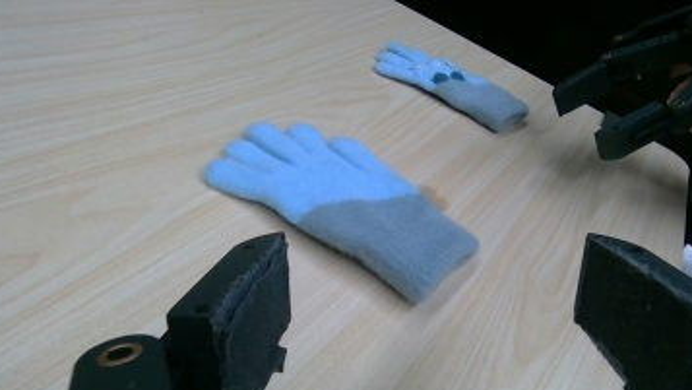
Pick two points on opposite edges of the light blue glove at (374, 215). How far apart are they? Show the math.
True span: about 12.9 cm
Edge pixels: (244, 140), (459, 265)
Span in the image = sqrt((459 - 244)^2 + (265 - 140)^2) = 249 px
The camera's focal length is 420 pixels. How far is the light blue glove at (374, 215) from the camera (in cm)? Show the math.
Distance from the camera = focal length * true span / span in the image = 420 * 12.9 / 249 = 21.8 cm
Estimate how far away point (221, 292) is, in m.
0.07
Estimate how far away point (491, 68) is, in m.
0.43
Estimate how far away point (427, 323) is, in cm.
18.3
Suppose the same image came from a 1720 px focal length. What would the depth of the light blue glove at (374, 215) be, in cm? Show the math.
Distance from the camera = focal length * true span / span in the image = 1720 * 12.9 / 249 = 89.1 cm
